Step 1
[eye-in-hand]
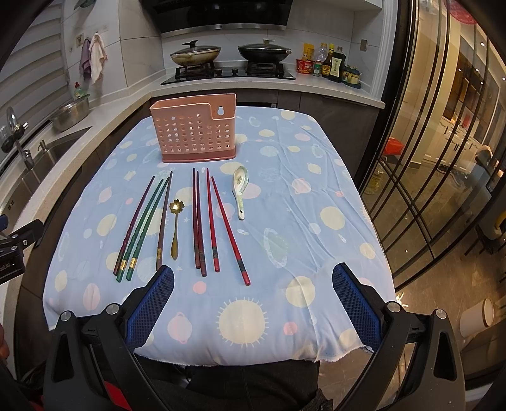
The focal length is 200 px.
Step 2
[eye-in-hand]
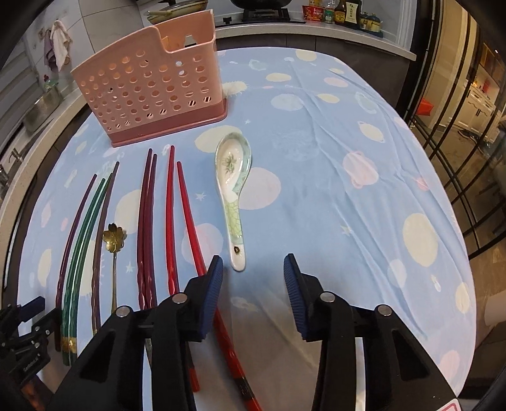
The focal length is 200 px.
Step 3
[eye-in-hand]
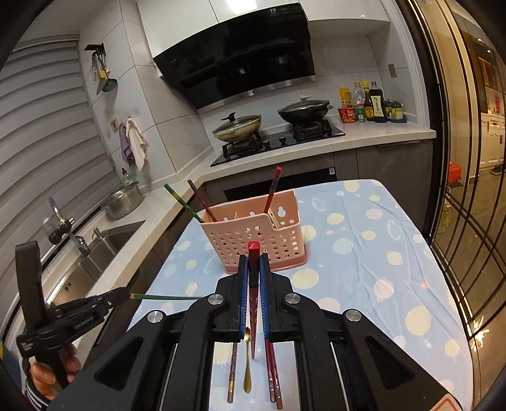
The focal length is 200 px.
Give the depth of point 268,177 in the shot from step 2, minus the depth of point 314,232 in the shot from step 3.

-28.7 centimetres

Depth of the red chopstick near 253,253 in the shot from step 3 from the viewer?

11.9 centimetres

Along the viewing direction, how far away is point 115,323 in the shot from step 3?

37.4 centimetres

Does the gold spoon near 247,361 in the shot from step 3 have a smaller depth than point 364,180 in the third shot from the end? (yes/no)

yes

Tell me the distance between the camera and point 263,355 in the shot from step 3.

25.1 centimetres

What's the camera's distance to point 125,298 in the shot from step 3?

19.3 centimetres

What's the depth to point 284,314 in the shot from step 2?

11.9 centimetres

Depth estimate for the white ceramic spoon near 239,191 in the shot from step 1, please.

37.9 centimetres

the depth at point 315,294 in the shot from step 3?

32.1 centimetres

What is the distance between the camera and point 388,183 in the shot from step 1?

103.2 centimetres

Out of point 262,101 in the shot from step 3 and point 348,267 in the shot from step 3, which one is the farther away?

point 262,101 in the shot from step 3

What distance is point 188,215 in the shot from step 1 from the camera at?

33.8 centimetres

